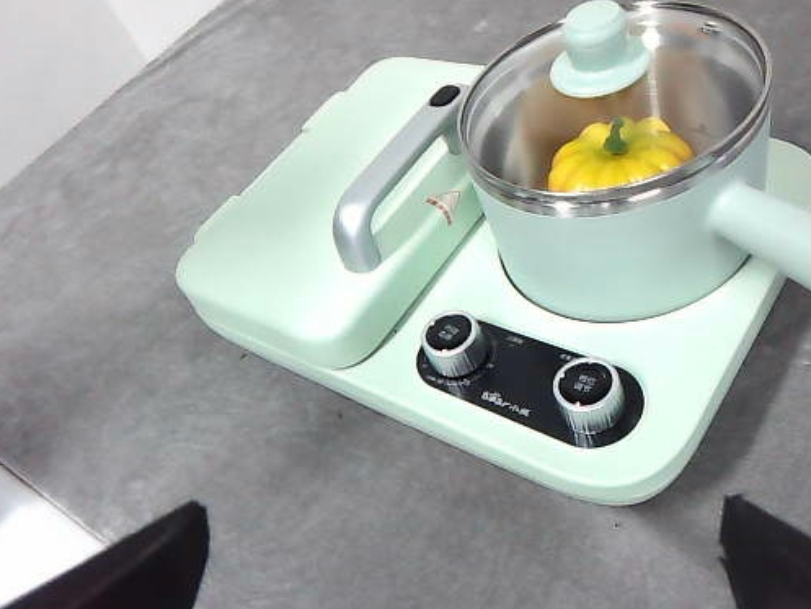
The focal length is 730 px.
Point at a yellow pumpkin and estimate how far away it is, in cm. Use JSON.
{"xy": [620, 152], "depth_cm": 40.2}
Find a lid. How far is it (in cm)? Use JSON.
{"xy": [679, 62], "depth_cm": 38.1}
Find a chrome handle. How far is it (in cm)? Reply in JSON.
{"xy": [433, 121], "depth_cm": 44.4}
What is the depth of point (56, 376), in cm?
59.9
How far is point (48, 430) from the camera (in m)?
0.562
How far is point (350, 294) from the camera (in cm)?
42.8
